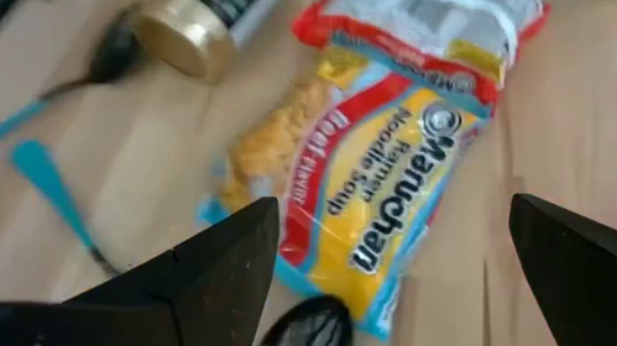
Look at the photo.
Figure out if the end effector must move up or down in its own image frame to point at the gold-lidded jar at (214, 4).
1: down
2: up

2

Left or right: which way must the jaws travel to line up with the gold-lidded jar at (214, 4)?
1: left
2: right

1

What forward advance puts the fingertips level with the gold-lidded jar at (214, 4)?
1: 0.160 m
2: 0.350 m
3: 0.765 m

1

